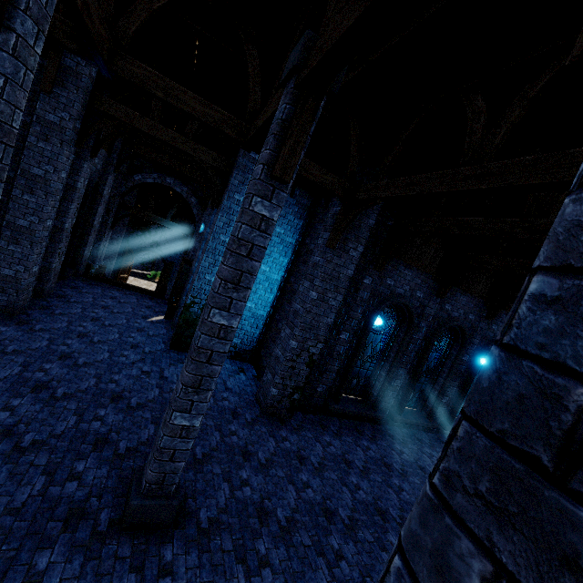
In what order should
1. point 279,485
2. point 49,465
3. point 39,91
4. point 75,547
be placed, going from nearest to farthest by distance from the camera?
1. point 75,547
2. point 49,465
3. point 279,485
4. point 39,91

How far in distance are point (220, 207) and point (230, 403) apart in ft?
20.8

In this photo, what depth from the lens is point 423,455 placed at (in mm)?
10164

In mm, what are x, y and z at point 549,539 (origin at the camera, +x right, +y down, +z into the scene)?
(476, 457, 537)

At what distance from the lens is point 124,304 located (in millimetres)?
12898

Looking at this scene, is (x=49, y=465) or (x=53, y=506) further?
(x=49, y=465)

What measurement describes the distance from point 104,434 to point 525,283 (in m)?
7.25

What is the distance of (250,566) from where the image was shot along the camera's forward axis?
14.7 feet

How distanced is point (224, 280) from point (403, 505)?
7.33 metres

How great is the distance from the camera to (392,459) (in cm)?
909

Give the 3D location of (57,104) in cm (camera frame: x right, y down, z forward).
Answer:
(-629, -504, 784)

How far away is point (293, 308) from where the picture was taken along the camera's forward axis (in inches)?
355

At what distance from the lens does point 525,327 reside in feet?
2.24

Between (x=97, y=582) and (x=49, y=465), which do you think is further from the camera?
(x=49, y=465)

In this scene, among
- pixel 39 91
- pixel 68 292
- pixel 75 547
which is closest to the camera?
pixel 75 547

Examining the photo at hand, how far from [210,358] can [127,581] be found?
2953 millimetres

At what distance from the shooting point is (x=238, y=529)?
16.3 feet

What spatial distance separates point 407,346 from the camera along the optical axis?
10719mm

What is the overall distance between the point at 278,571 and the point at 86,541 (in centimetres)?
284

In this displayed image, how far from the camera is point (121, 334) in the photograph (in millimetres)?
10102

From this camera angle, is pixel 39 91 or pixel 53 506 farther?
pixel 39 91

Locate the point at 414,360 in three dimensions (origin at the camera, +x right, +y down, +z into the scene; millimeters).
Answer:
(4668, 2601, 11023)

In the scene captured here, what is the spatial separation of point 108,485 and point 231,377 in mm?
5480
